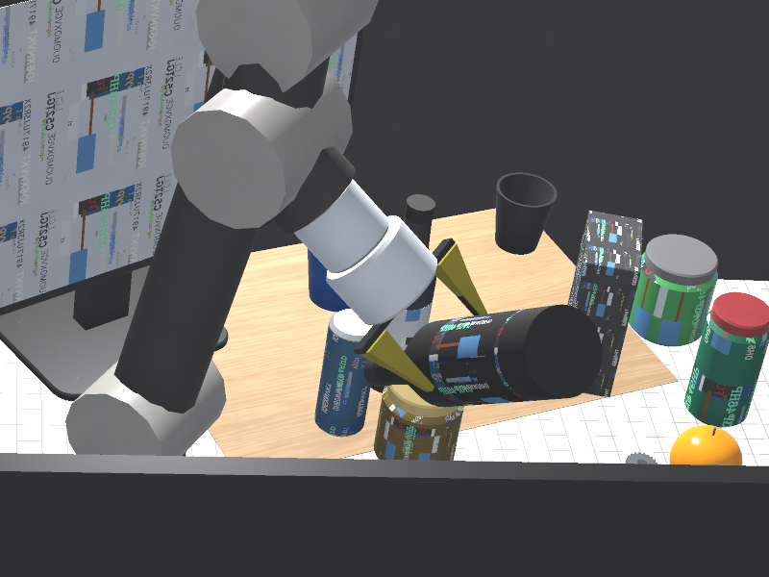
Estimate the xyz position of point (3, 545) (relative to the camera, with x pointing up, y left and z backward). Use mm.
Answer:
(-189, 280, -1674)

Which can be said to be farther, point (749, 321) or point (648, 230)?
point (648, 230)

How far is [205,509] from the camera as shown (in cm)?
167.9

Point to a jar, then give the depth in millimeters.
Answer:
[729, 360], 2425 millimeters

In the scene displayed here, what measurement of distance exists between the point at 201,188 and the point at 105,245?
545 millimetres

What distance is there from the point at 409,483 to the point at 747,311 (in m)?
0.83

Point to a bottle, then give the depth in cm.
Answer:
[503, 357], 184.3 cm

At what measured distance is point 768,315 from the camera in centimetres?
242.3

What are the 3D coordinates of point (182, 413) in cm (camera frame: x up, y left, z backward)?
(-11.7, 18.9, -213.1)

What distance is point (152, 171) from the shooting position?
2.37 meters

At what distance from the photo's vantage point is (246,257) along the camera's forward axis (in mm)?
2019

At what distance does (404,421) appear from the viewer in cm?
230.2

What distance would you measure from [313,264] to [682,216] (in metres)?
0.71

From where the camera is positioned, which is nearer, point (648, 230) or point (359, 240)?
point (359, 240)

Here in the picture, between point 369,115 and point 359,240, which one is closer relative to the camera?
point 359,240

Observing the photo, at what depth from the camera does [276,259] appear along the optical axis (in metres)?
2.63

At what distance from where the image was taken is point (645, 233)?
10.054ft

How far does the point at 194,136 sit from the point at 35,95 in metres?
0.42

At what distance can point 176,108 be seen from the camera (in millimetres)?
2344
